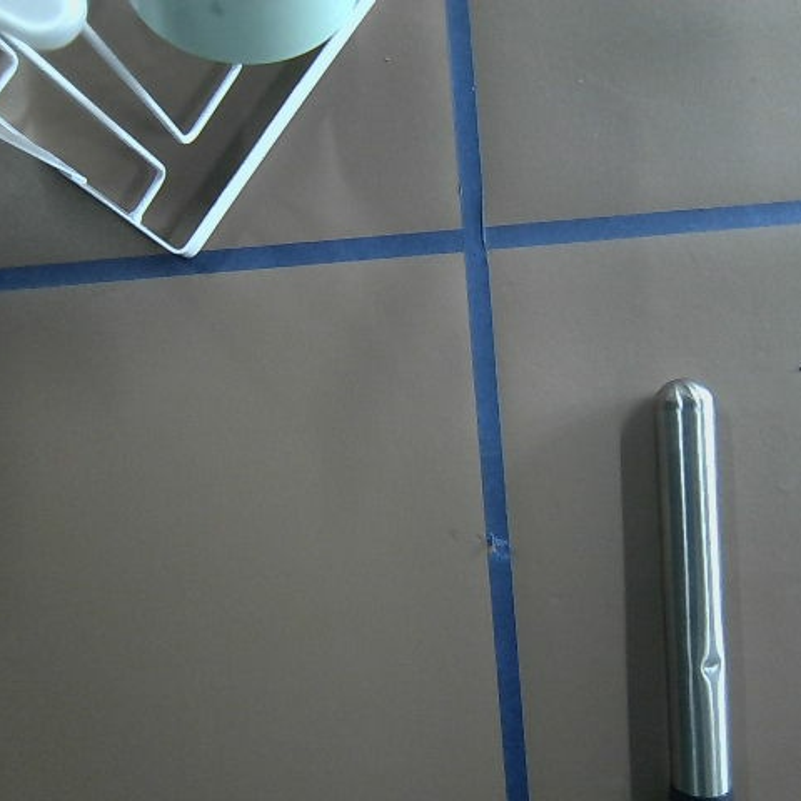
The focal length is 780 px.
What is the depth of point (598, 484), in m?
0.340
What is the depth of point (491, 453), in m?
0.340
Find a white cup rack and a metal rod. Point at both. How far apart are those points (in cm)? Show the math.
White cup rack: pixel (35, 42), depth ≈ 18.3 cm
Metal rod: pixel (700, 725), depth ≈ 32.5 cm
Gap across the image ≈ 30.4 cm
Depth gap = 32.5 − 18.3 = 14.2 cm
Straight-line distance = √(gap across the image² + depth gap²) = √(30.4² + 14.2²) = 33.6 cm
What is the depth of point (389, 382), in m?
0.339
